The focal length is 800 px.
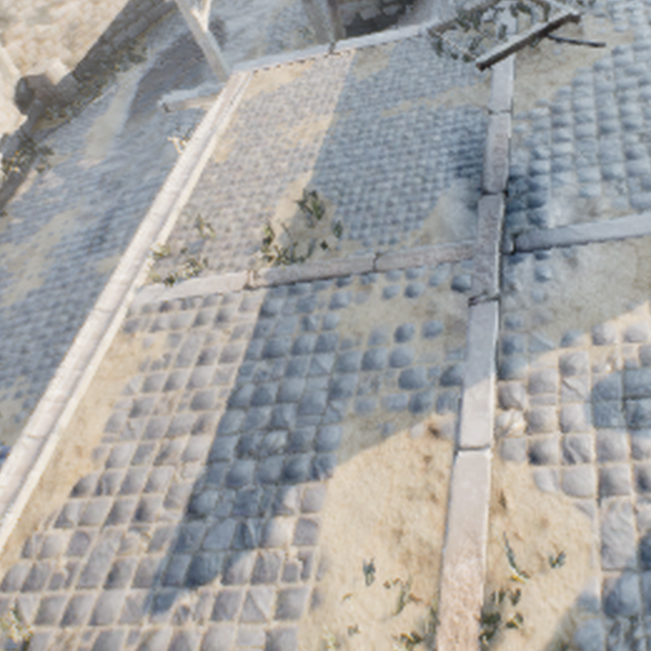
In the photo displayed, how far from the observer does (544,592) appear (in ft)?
18.0

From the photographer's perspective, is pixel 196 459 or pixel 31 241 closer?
pixel 196 459

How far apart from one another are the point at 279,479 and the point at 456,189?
3439 mm

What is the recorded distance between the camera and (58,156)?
20.1 m

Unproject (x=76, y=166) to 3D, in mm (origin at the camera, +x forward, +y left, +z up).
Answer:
(19349, 5689, 3829)

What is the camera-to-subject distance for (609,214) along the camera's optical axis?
724 cm

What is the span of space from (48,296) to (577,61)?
11025mm

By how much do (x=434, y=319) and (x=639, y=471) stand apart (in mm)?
2304

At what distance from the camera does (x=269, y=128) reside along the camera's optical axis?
35.1 ft

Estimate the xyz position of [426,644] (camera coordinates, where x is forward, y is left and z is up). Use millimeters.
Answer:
(5633, -696, -1934)

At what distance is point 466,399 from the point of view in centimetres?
657

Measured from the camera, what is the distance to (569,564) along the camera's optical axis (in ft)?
18.1

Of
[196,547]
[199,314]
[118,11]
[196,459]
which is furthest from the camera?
[118,11]

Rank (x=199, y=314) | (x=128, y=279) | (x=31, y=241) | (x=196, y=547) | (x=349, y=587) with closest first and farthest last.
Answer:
(x=349, y=587) < (x=196, y=547) < (x=199, y=314) < (x=128, y=279) < (x=31, y=241)

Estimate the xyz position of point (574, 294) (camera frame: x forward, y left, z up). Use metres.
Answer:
(6.83, -2.17, 0.27)

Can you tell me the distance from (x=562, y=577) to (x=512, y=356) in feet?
5.91

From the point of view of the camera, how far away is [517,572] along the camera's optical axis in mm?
5451

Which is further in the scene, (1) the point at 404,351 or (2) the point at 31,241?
(2) the point at 31,241

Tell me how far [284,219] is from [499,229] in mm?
2696

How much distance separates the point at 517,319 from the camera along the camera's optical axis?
693 centimetres

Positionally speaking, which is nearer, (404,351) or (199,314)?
(404,351)

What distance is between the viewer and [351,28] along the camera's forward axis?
16351 millimetres

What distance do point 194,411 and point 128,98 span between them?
598 inches
